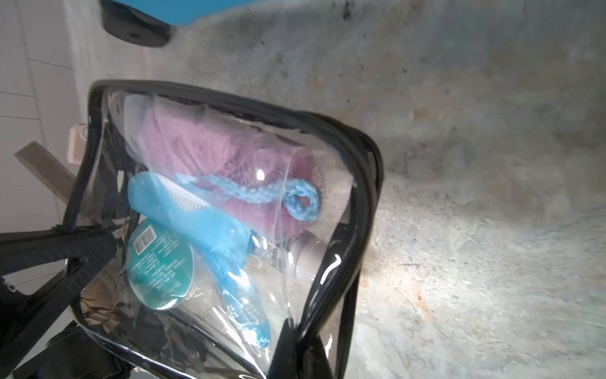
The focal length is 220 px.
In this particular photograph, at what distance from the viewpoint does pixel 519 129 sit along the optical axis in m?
0.13

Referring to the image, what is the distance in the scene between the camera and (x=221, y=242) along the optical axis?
11.7cm

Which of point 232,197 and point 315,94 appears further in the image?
point 315,94

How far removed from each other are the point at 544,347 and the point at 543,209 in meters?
0.08

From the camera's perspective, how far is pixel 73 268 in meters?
0.14

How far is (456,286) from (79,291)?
10.16 inches

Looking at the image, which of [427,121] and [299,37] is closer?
[427,121]

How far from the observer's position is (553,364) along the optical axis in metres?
0.13

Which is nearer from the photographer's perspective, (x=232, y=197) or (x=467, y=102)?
(x=232, y=197)

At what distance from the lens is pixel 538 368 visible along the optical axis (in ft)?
0.44

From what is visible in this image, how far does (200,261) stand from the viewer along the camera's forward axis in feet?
0.44

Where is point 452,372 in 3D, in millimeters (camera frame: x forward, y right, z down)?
(158, 111, 126)

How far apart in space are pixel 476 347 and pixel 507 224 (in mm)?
83

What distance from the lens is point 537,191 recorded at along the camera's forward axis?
5.01 inches

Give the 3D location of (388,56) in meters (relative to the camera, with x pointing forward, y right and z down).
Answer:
(0.155, 0.057, -0.082)

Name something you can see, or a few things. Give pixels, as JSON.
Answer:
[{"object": "clear black-trimmed toiletry pouch", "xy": [229, 156]}]

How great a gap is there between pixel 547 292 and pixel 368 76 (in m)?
0.17

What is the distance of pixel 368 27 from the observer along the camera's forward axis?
15.9 centimetres
